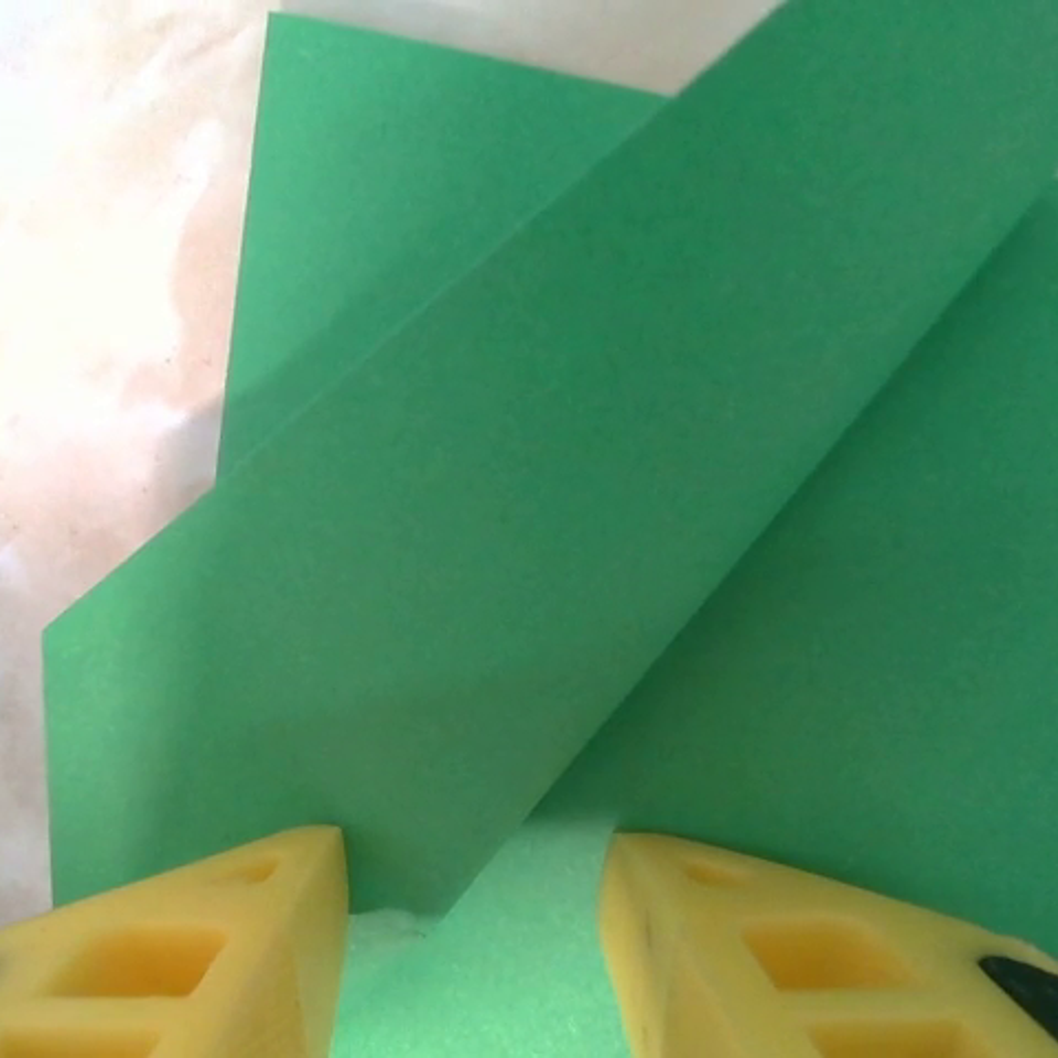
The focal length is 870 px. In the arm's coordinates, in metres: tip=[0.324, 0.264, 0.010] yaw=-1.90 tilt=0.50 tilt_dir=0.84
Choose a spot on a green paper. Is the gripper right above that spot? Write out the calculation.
Green paper: at (380, 638)
Spot straight below the gripper: (487, 865)
Error right in the picture ≈ -0.013 m
Error up in the picture ≈ 0.024 m
Picture right, in the arm's axes = (cos(yaw), sin(yaw)) = (cos(-1.90), sin(-1.90)) = (-0.323, -0.946)
Picture up, in the arm's axes = (-sin(yaw), cos(yaw)) = (0.946, -0.323)
Move = error right × picture right + error up × picture up = -0.013 × (-0.323, -0.946) + 0.024 × (0.946, -0.323) = (0.027, 0.005) m
Target = tip + move = (0.324, 0.264) + (0.027, 0.005) = (0.351, 0.269) m
Distance to move = √(0.027² + 0.005²) = 0.027 m
Lined up (within 0.02 m)? 0.027 ≥ 0.02, so no
